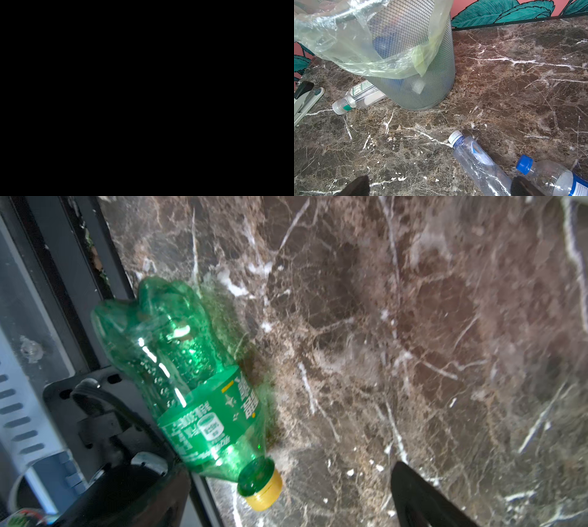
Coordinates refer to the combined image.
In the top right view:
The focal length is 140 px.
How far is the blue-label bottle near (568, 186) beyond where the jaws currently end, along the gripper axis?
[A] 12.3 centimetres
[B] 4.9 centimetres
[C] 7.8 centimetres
C

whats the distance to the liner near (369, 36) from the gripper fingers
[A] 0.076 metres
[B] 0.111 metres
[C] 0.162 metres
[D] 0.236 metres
C

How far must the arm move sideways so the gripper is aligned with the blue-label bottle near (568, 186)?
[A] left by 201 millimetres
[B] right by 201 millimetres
B

